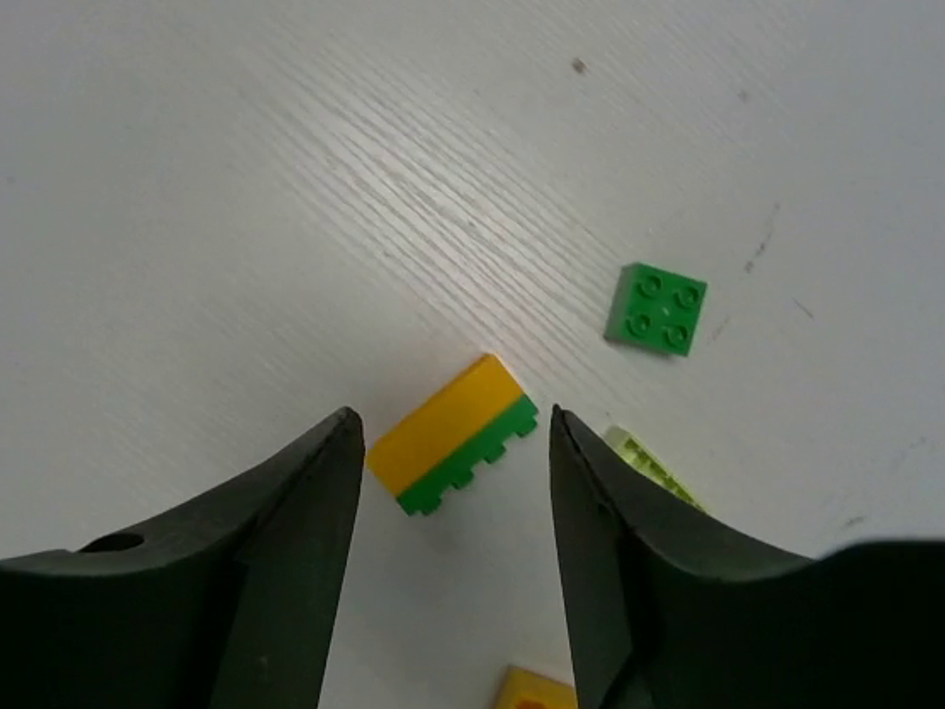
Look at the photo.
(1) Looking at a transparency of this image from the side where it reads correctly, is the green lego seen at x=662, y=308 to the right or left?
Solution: Right
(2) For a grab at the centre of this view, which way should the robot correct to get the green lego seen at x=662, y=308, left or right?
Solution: Right
